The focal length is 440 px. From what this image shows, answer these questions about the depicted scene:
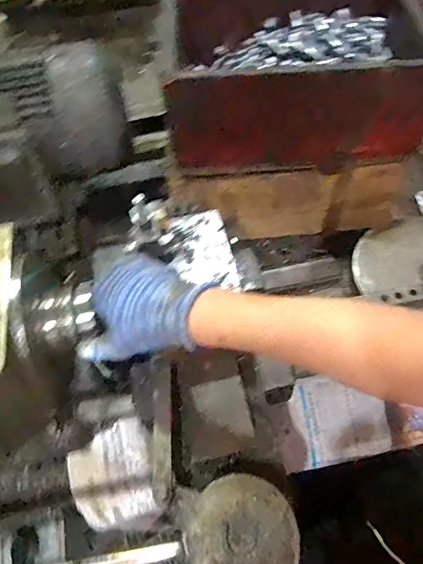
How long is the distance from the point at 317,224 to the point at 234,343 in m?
0.447

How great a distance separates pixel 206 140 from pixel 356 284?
0.277 m

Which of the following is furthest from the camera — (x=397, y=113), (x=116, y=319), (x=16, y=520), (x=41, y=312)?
(x=16, y=520)

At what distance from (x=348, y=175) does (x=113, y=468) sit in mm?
534

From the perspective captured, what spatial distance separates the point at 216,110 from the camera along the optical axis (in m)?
0.558

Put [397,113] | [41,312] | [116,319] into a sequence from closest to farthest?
[116,319]
[41,312]
[397,113]

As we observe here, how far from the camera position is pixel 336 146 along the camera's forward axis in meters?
0.593

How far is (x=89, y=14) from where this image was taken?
111.8 cm

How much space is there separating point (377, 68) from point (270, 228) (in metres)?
0.305

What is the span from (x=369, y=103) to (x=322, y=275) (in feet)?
0.738

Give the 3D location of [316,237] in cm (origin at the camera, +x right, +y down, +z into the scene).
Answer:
(17.9, -7.7, 74.9)

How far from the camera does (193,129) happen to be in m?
0.583

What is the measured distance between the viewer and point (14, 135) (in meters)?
0.577

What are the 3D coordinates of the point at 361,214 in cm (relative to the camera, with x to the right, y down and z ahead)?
(25.1, -11.3, 73.2)

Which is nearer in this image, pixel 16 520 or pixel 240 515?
pixel 240 515

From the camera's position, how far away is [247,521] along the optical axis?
1.340 feet

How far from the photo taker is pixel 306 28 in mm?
629

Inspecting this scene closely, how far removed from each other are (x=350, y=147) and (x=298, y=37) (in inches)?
7.05

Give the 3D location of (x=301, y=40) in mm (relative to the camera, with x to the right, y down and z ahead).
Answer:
(128, -346, 616)

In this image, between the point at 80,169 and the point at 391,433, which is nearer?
the point at 391,433

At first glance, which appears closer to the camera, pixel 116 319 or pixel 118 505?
pixel 116 319

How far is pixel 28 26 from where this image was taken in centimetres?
117.9

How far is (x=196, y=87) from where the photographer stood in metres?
0.537
